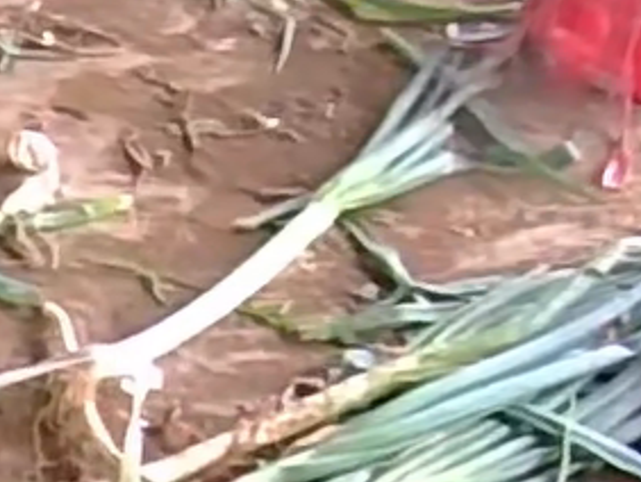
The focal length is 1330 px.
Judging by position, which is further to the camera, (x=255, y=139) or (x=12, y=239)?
(x=255, y=139)

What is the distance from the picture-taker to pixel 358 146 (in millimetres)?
1646

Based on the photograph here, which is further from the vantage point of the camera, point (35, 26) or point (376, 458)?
point (35, 26)

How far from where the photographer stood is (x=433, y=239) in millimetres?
1484

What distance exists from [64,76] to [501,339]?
2.438 ft

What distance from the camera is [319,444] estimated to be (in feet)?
3.83

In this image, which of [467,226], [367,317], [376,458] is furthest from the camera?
[467,226]

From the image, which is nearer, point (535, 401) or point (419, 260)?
point (535, 401)

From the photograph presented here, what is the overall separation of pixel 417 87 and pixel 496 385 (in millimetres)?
601

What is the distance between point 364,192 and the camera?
1.50m

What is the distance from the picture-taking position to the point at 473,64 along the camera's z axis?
6.195ft

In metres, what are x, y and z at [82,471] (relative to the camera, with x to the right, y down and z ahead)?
(-0.204, 0.198, 1.139)

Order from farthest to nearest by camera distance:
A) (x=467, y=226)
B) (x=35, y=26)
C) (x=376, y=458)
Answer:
(x=35, y=26) → (x=467, y=226) → (x=376, y=458)

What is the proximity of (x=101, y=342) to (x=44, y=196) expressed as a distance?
0.28 m

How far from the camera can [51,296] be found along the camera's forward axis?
4.400 feet

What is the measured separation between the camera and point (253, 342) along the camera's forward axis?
4.384 ft

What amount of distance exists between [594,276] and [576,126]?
426 millimetres

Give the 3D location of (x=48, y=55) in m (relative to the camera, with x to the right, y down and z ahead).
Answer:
(-0.364, -0.249, 1.771)

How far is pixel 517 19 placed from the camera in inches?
74.93

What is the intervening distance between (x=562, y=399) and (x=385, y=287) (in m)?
0.25

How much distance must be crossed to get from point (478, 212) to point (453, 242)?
61mm

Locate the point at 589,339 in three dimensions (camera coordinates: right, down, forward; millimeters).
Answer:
(267, 98, 1316)

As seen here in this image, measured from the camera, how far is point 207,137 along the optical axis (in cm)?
163.8
